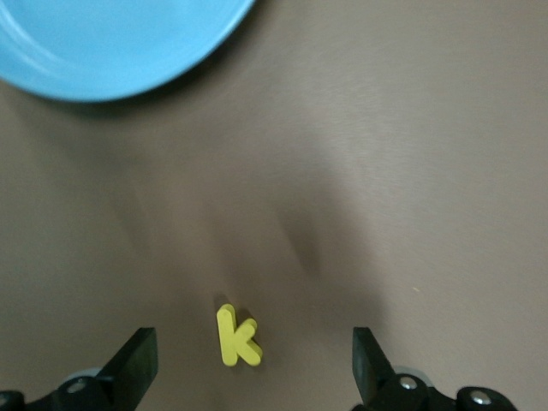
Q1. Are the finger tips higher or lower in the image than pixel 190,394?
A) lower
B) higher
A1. B

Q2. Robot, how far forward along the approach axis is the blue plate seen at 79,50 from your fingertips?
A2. 22 millimetres

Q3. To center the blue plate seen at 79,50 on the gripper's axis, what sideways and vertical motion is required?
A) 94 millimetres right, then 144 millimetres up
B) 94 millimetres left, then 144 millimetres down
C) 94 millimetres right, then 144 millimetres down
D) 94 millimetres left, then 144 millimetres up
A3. D

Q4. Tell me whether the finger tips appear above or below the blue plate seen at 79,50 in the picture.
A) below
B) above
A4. A

